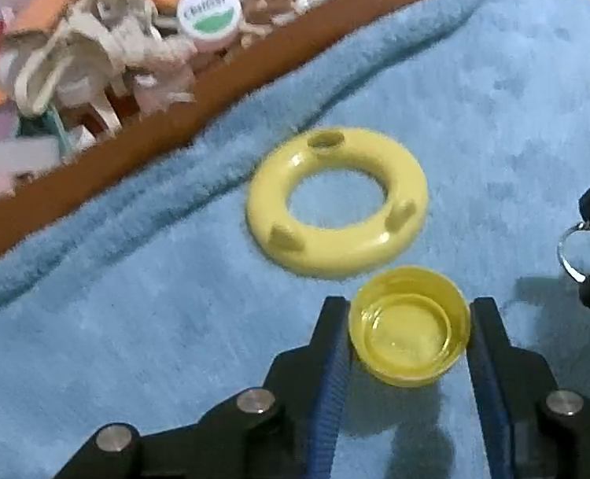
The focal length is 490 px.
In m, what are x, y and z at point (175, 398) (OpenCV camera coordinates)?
(-0.043, 0.054, 0.157)

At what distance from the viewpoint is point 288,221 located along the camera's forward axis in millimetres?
180

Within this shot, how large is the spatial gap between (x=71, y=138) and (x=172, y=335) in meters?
0.09

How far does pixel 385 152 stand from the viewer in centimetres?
19.0

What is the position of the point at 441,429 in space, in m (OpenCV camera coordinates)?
(0.043, 0.060, 0.137)

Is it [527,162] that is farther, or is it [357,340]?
[527,162]

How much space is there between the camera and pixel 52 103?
200 millimetres

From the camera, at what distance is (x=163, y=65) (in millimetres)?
199

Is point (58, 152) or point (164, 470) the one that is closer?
point (164, 470)

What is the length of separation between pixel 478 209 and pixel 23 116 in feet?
0.65

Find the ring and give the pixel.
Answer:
(576, 250)

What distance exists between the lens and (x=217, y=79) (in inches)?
7.29

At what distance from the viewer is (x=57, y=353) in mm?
171

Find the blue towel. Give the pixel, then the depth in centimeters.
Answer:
(565, 53), 22.1 centimeters

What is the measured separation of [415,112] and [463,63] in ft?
0.16

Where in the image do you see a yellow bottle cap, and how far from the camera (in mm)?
[407, 340], 118 mm

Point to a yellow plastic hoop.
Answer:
(328, 253)

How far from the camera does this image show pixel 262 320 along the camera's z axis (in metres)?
0.17

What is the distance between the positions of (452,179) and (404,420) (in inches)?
3.89

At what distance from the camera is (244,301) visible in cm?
17.3

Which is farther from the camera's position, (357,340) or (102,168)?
(102,168)

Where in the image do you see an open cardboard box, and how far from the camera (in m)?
(171, 134), 0.193 m
